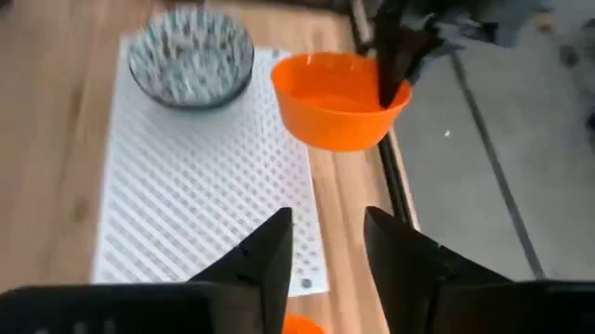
Compare the depth of the spot at pixel (x=63, y=296) and the spot at pixel (x=506, y=94). Which is farther?
Answer:
The spot at pixel (x=506, y=94)
Need depth of the spot at pixel (x=316, y=178) from the camera.
Answer:
0.51 m
Estimate how far from the lens the spot at pixel (x=29, y=78) is.
Answer:
0.45 m
Roughly how far is the spot at pixel (x=63, y=296) from the spot at pixel (x=423, y=106) in the actual scene?
Answer:
2.04 m
